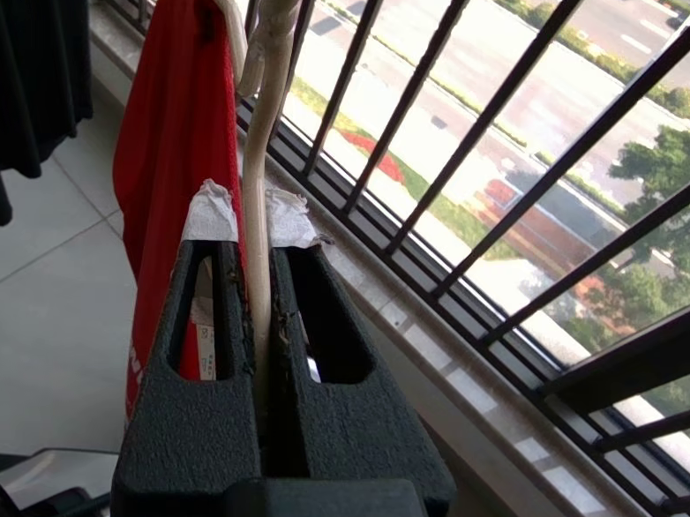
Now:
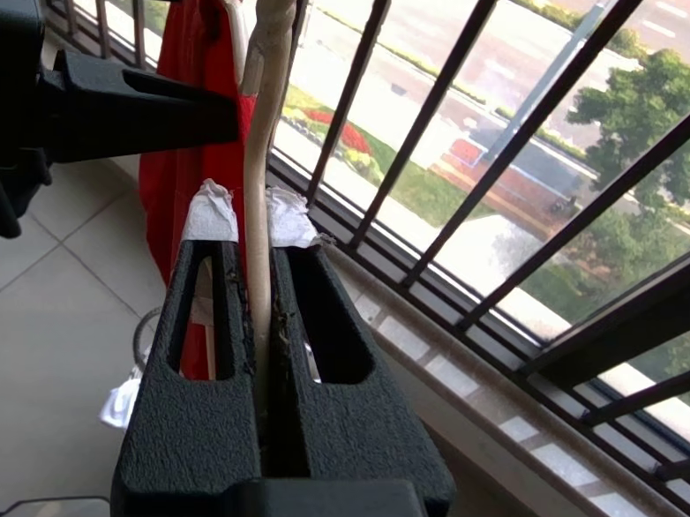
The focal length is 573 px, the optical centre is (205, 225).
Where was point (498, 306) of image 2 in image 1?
[521, 326]
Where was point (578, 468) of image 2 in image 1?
[583, 492]
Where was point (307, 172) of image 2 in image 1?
[352, 178]
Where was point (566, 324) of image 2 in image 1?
[585, 351]
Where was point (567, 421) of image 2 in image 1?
[580, 445]
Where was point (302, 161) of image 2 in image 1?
[347, 167]
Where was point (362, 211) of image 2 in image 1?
[400, 221]
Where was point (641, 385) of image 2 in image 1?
[651, 416]
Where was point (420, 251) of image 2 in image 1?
[452, 265]
